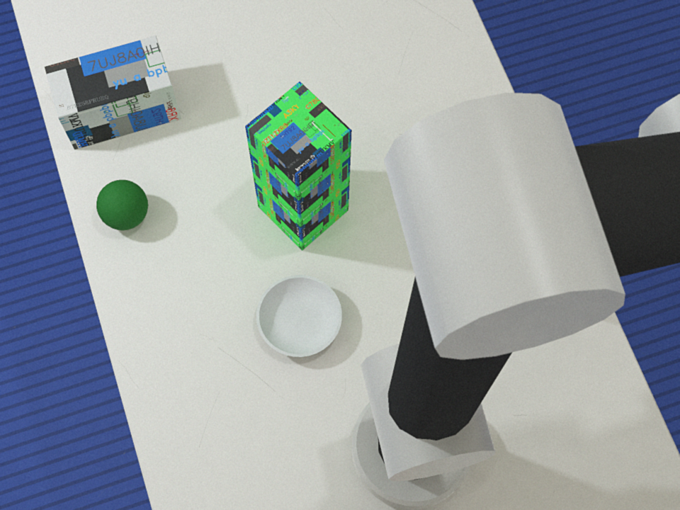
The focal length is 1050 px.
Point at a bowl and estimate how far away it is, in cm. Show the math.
Location: (299, 315)
Edge pixels: (256, 315), (341, 315)
Span in pixels = 341 - 256 = 85 px
Actual span ≈ 9.0 cm
Depth = focal length · actual span / span in pixels = 1050 · 9.0 / 85 = 111.2 cm
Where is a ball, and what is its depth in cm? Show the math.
Location: (122, 205)
Edge pixels: (96, 205), (147, 205)
Span in pixels = 147 - 96 = 51 px
Actual span ≈ 5.4 cm
Depth = focal length · actual span / span in pixels = 1050 · 5.4 / 51 = 111.2 cm
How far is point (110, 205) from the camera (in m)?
1.115
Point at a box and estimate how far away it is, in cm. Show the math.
Location: (112, 92)
Edge pixels: (56, 109), (168, 76)
Span in pixels = √((168 - 56)² + (109 - 76)²) = 117 px
Actual span ≈ 12.5 cm
Depth = focal length · actual span / span in pixels = 1050 · 12.5 / 117 = 112.2 cm
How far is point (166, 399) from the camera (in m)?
1.095
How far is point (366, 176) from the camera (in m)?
1.187
